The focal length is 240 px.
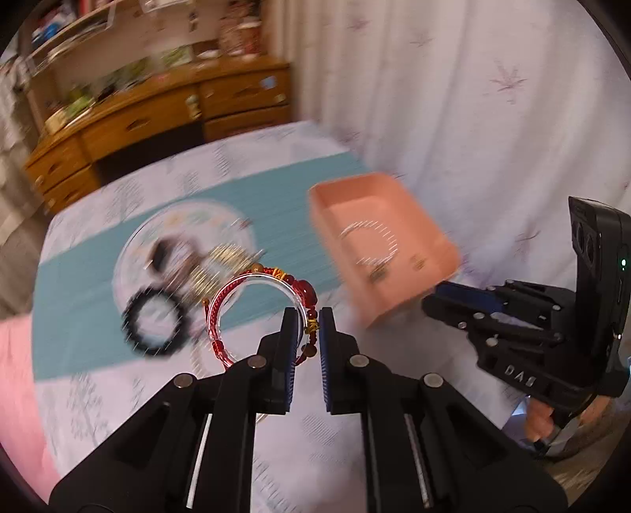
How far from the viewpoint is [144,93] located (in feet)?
1.852

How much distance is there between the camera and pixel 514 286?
147mm

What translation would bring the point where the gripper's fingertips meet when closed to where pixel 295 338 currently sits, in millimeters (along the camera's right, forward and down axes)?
(-6, -31, 4)

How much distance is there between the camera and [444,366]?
0.212m

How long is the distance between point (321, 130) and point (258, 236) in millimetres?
317

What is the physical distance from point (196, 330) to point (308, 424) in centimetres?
14.8

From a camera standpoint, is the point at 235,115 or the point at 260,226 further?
the point at 235,115

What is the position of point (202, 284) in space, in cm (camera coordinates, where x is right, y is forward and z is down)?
(-12.2, 25.7, 4.2)

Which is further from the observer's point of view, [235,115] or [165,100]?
[235,115]

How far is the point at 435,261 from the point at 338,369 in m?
0.266

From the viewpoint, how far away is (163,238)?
271mm

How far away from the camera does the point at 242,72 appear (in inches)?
26.44

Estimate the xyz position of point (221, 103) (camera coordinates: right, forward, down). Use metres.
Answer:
(-0.323, 0.736, -0.532)

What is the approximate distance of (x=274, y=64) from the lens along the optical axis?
70.1cm

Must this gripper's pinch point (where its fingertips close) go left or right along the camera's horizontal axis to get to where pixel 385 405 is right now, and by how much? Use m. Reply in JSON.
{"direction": "right", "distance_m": 0.023}

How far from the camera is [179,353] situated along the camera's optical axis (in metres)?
0.209

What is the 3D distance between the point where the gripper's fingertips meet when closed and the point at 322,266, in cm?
15.4

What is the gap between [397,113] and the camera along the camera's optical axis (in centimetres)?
45.2

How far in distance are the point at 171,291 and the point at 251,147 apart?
310 mm

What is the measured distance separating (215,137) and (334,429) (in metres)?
0.973

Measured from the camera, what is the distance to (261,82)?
0.734m

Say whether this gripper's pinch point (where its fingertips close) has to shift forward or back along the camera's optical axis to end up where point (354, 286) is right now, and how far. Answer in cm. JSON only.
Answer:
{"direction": "forward", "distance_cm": 12.1}

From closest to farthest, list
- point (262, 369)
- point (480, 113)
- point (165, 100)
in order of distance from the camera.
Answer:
point (262, 369)
point (480, 113)
point (165, 100)

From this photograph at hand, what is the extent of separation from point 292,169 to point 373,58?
36.0cm

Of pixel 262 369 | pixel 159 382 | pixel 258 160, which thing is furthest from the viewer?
pixel 258 160

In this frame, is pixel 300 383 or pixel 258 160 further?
pixel 258 160

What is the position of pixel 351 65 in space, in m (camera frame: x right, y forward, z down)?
(0.109, 0.495, -0.478)
